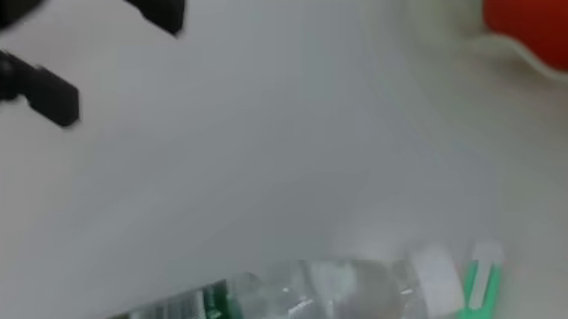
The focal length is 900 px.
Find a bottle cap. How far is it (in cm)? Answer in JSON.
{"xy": [434, 266], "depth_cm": 42.3}
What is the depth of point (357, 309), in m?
0.39
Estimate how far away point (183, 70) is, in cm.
52.9
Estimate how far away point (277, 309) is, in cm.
38.2
